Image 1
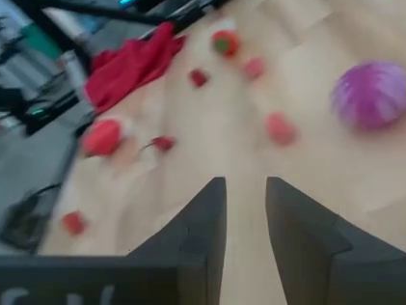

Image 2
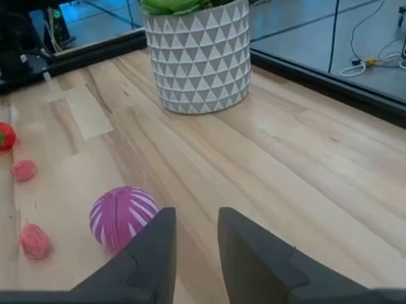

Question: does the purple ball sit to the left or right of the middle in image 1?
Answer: right

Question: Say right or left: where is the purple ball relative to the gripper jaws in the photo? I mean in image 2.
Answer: left

